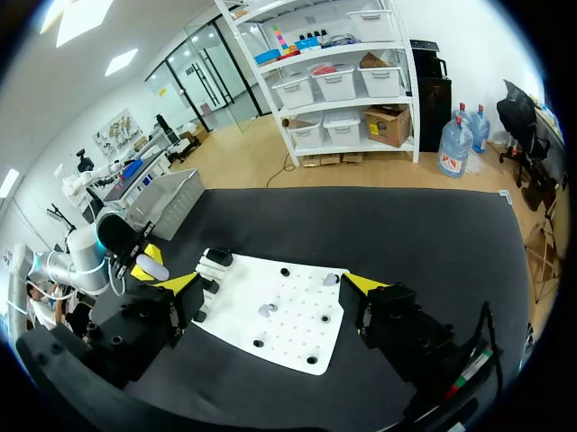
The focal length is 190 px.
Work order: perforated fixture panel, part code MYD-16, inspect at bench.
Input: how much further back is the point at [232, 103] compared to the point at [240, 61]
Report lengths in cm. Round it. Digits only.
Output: 60
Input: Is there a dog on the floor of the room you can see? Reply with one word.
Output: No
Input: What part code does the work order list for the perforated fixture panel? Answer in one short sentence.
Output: The part code listed is MYD-16.
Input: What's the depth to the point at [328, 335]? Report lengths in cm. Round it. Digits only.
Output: 20
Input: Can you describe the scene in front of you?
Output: I'm over a dark table with a white board full of small holes lying on it, and black gripper parts with yellow tips reach in from both sides. Beyond the table is a room with a wooden-looking floor, a white shelf holding bins and cardboard boxes, and large water bottles on the floor. A white robot arm and a grey crate are on the left.
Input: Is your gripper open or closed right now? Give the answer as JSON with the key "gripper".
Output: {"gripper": "open"}
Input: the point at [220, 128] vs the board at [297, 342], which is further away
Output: point at [220, 128]
